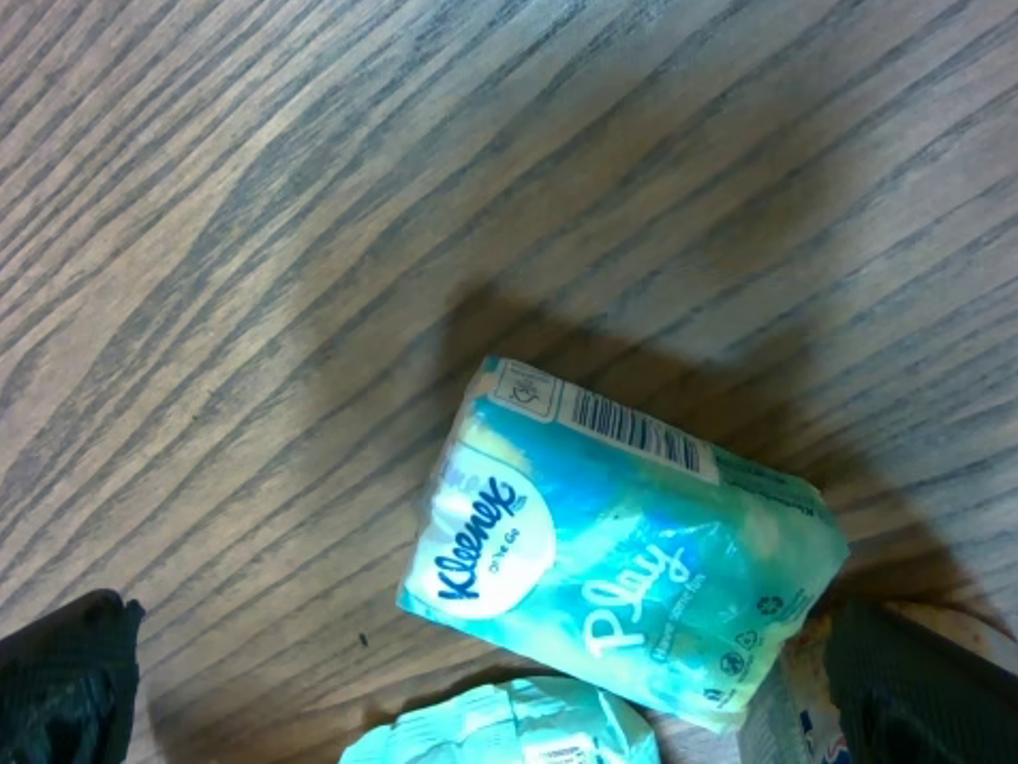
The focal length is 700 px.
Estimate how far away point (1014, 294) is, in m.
0.13
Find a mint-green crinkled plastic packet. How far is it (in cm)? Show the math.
Location: (625, 553)
Edge pixels: (434, 474), (801, 622)
Span in pixels = sqrt((801 - 434)^2 + (622 - 474)^2) = 396 px
Physical span: about 7.4 cm
Distance = focal length * physical span / span in pixels = 700 * 7.4 / 396 = 13.1 cm
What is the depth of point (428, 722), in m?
0.18
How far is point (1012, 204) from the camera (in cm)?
12.0
